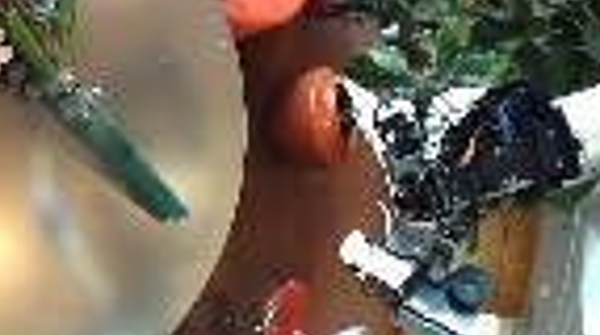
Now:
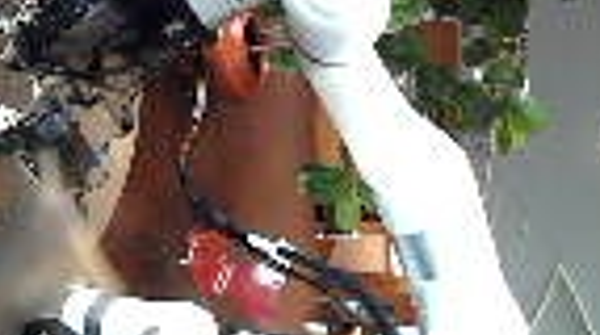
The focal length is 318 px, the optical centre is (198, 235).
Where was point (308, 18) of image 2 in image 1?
moved
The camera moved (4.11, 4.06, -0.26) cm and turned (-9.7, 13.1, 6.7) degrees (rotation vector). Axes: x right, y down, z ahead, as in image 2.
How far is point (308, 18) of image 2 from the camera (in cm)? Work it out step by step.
In image 1: it moved, so can't triangulate
Depth ≈ 18.6 cm
